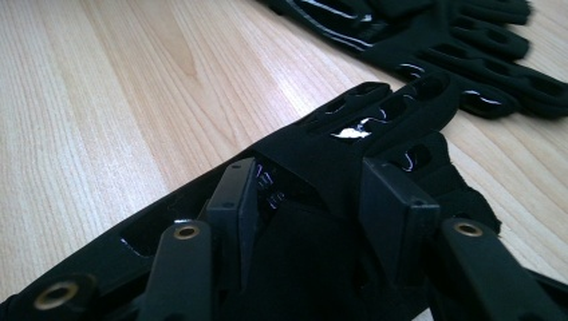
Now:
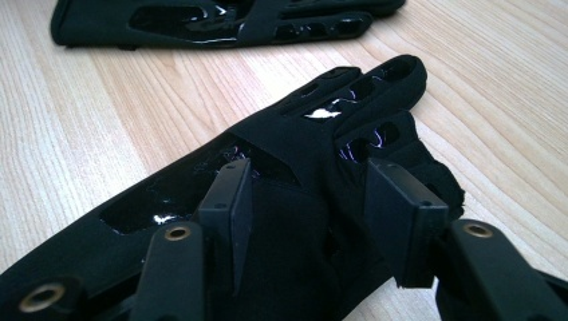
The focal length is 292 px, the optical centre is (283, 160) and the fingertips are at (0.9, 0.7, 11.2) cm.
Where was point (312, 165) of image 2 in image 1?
[339, 188]
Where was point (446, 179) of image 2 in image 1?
[481, 208]
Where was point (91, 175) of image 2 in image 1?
[110, 188]
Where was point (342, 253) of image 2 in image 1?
[371, 285]
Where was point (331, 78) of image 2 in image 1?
[359, 94]
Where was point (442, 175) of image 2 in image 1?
[477, 204]
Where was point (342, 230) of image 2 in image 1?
[369, 259]
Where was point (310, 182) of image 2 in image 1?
[336, 207]
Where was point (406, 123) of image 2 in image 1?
[438, 146]
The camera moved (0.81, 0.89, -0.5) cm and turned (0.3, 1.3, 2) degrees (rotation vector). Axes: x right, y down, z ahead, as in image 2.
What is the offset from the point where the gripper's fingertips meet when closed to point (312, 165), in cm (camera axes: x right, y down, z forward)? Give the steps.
Same point in image 1: (339, 188)
Lens distortion: small
Corrected for the turn = (339, 188) rotated by (-0.3, -1.3, -2) degrees = (333, 188)
Parallax in y = 188 − 165 = 23 px
Pixels from centre = 188 − 160 = 28 px
Depth = (focal length × move down − pixels from centre × move ahead) ÷ parallax = (292 × 0.89 − 28 × (-0.5)) ÷ 23 = (259.88 − (-14)) ÷ 23 = 273.88 ÷ 23 = 11.9 cm
Right of the camera = (x − centre x) × depth ÷ focal length = (312 − 283) × 11.9 ÷ 292 = 1.2 cm
Down from the camera = (y − centre y) × depth ÷ focal length = (165 − 160) × 11.9 ÷ 292 = 0.2 cm
Offset = (right, down, depth) − fingertips = (1.2, 0.2, 11.9) − (0.9, 0.7, 11.2) = (0.3, -0.5, 0.7) cm
If I closed now, would that point be between the fingertips? maybe
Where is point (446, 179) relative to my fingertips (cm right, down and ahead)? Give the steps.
Same point in image 1: (481, 208)
Lens distortion: small
Corrected for the turn = (481, 208) rotated by (-0.3, -1.3, -2) degrees = (473, 202)
Parallax in x = 473 − 446 = 27 px
Pixels from centre = 473 − 283 = 190 px
Depth = (focal length × move right − pixels from centre × move ahead) ÷ parallax = (292 × 0.81 − 190 × (-0.5)) ÷ 27 = (236.52 − (-95)) ÷ 27 = 331.52 ÷ 27 = 12.3 cm
Right of the camera = (x − centre x) × depth ÷ focal length = (446 − 283) × 12.3 ÷ 292 = 6.9 cm
Down from the camera = (y − centre y) × depth ÷ focal length = (179 − 160) × 12.3 ÷ 292 = 0.8 cm
Offset = (right, down, depth) − fingertips = (6.9, 0.8, 12.3) − (0.9, 0.7, 11.2) = (6.0, 0.1, 1.1) cm
If I closed now, would that point be between the fingertips? no
